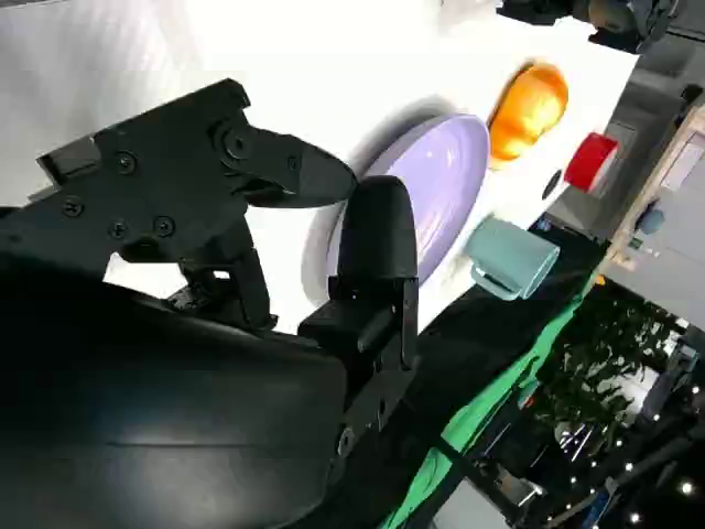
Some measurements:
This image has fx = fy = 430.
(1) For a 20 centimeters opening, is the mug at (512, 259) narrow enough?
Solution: Yes
